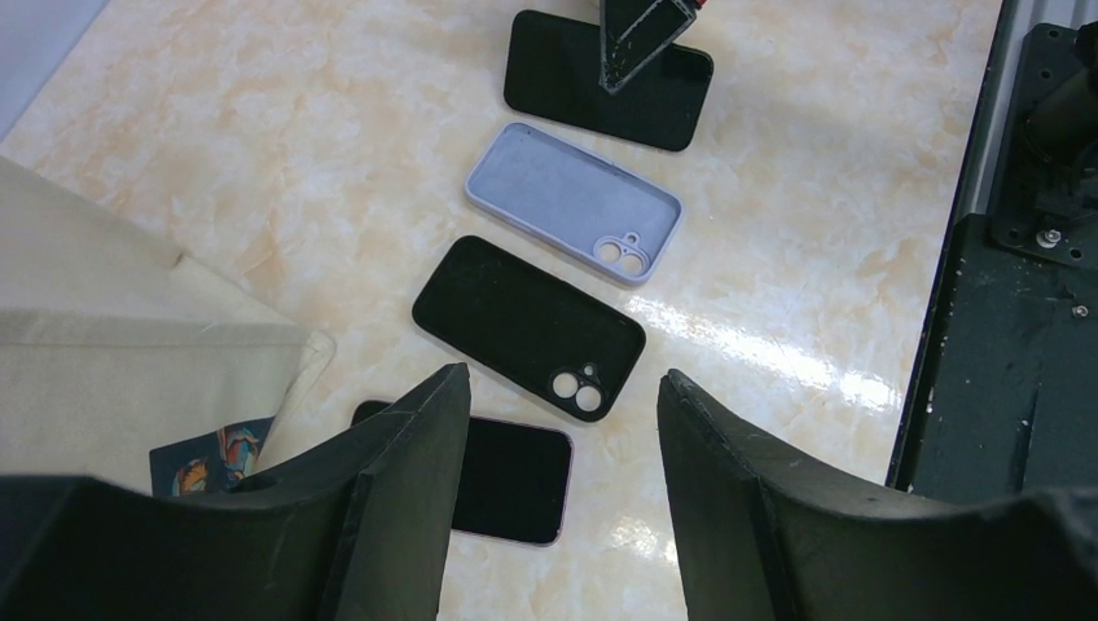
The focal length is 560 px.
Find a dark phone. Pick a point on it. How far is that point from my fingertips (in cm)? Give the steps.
Where the fingertips would meet: at (558, 383), depth ≈ 14.9 cm
Dark phone: at (646, 115), depth ≈ 41.7 cm
Forward = object depth - fingertip depth = 41.7 - 14.9 = 26.8 cm
Right of the fingertips ≈ 6.6 cm
Down from the fingertips ≈ -16.5 cm
Straight-line distance = sqrt(forward^2 + right^2 + down^2) = sqrt(26.8^2 + 6.6^2 + (-16.5)^2) = 32.2 cm
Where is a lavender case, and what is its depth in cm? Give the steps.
Pixel: (543, 184)
Opposite edges: (486, 154), (665, 247)
Span in pixels = sqrt((665 - 486)^2 + (247 - 154)^2) = 202 px
Real span ≈ 15.2 cm
Distance = focal length * real span / span in pixels = 560 * 15.2 / 202 = 42.1 cm
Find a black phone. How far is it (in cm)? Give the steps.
Pixel: (513, 488)
Opposite edges: (504, 538), (523, 424)
Span in pixels = sqrt((523 - 504)^2 + (538 - 424)^2) = 116 px
Real span ≈ 7.0 cm
Distance = focal length * real span / span in pixels = 560 * 7.0 / 116 = 33.8 cm
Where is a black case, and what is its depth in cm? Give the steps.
Pixel: (501, 309)
Opposite edges: (434, 273), (625, 380)
Span in pixels = sqrt((625 - 434)^2 + (380 - 273)^2) = 219 px
Real span ≈ 15.2 cm
Distance = focal length * real span / span in pixels = 560 * 15.2 / 219 = 38.9 cm
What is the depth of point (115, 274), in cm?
28.6
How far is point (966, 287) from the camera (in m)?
0.384
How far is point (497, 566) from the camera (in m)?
0.346
